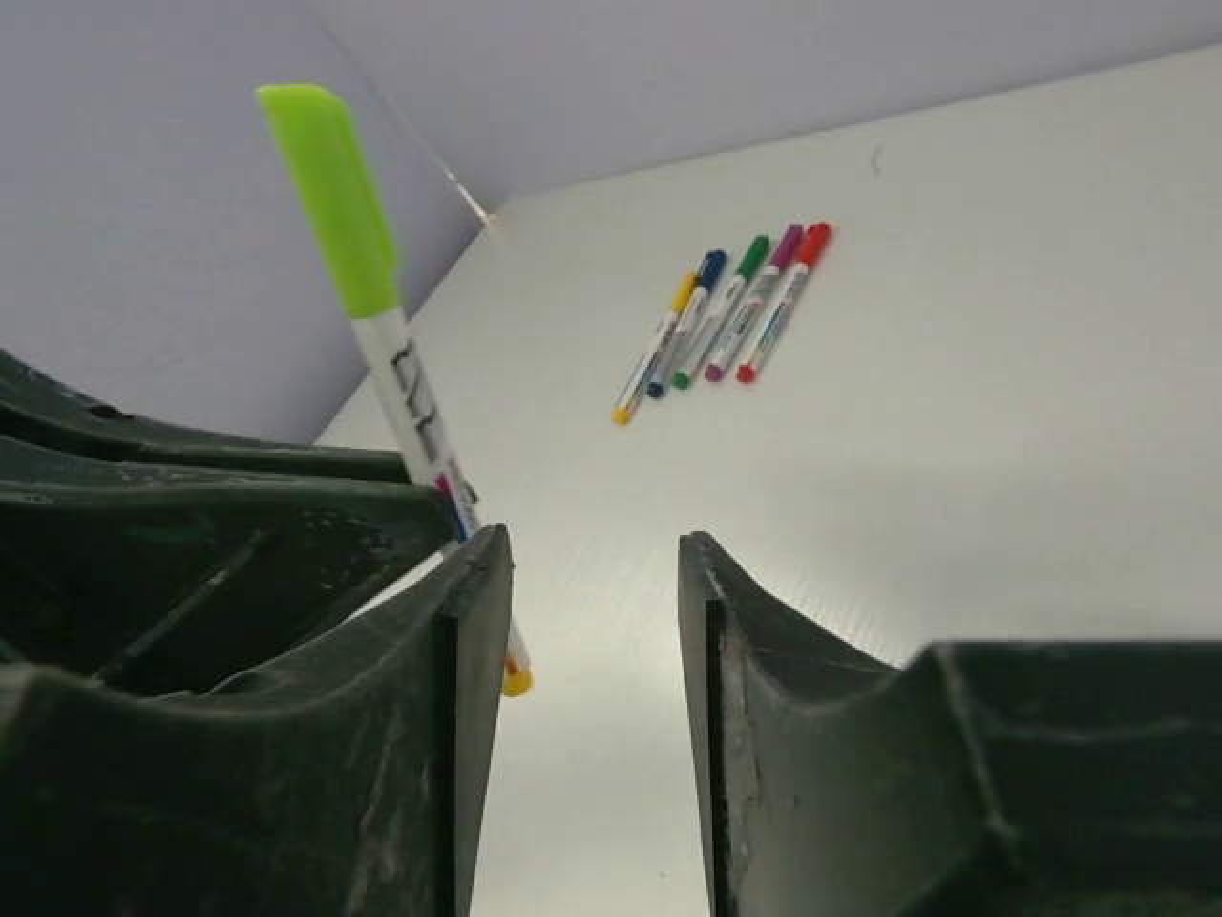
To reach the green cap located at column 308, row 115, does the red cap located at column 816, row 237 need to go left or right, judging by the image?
Left
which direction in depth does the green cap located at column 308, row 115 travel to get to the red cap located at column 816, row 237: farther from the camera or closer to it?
Farther
